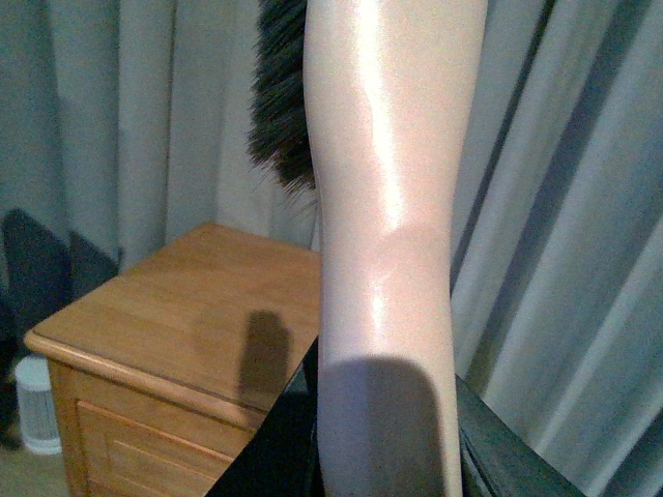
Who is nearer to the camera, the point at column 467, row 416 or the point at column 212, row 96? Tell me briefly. Looks like the point at column 467, row 416.
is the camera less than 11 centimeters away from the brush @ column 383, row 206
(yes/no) yes
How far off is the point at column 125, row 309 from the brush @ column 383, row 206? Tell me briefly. The distance is about 56.3 centimeters.
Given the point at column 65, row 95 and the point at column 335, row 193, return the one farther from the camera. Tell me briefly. The point at column 65, row 95 is farther.
